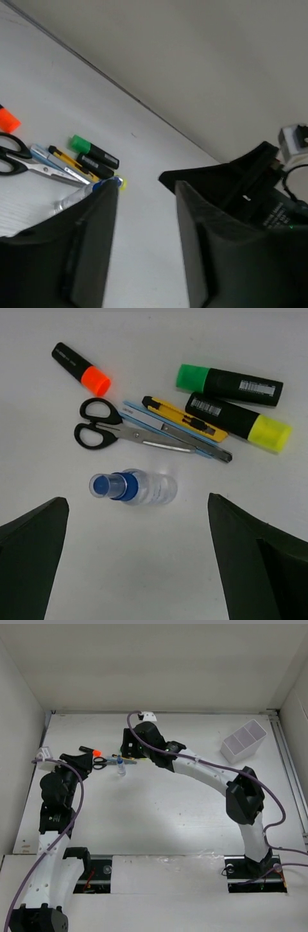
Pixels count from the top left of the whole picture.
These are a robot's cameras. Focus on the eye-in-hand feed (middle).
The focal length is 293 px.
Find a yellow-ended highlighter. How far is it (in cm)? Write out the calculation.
Pixel: (238, 421)
Edge pixels: (188, 402), (287, 441)
Size in pixels = √((287 − 188)² + (441 − 402)²) = 106 px
Actual size ≈ 10.3 cm
Distance from the camera = focal length × actual size / size in pixels = 293 × 10.3 / 106 = 28.5 cm
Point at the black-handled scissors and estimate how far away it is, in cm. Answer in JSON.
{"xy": [131, 429], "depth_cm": 33.6}
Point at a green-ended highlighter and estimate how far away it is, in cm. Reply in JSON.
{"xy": [229, 383], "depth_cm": 28.6}
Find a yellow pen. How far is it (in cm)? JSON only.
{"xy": [185, 419], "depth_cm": 31.2}
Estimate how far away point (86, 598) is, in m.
0.34
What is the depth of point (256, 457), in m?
0.28
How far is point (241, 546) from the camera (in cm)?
9.7
